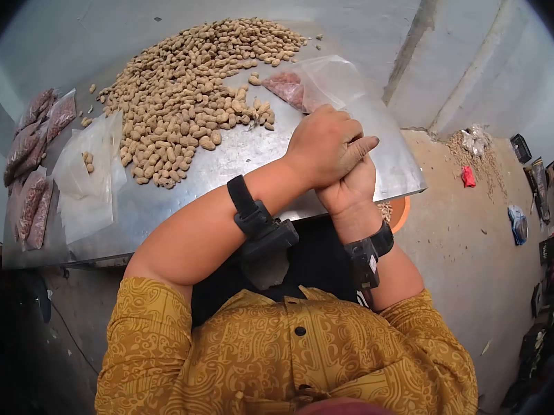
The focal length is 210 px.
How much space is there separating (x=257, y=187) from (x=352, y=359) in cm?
20.6

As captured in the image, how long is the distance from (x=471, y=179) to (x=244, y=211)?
2.31m

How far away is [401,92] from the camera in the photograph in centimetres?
108.6

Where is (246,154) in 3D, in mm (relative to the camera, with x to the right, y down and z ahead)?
(-55, -97, 376)

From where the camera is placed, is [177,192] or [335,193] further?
[177,192]

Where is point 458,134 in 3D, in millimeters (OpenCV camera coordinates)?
(2035, -816, 1612)

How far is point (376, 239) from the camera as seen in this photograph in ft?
0.80

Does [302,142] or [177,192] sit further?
[177,192]

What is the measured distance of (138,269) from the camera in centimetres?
18.3

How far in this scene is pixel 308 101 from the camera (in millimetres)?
370

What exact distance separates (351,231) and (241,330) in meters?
0.18

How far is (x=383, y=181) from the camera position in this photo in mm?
369

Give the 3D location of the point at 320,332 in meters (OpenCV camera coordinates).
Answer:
(0.048, 0.139, 0.202)

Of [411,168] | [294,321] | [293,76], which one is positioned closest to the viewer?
[294,321]

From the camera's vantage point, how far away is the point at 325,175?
0.765ft

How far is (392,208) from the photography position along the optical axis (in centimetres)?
111.9

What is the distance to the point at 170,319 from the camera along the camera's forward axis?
0.544 ft

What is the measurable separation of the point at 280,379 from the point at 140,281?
0.544 feet

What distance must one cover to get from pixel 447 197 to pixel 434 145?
53.4cm

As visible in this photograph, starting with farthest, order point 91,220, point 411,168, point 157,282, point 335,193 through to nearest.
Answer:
point 411,168 → point 91,220 → point 335,193 → point 157,282

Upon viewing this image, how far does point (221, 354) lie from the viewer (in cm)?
16.2

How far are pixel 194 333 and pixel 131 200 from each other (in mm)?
279

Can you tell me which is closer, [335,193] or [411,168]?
[335,193]
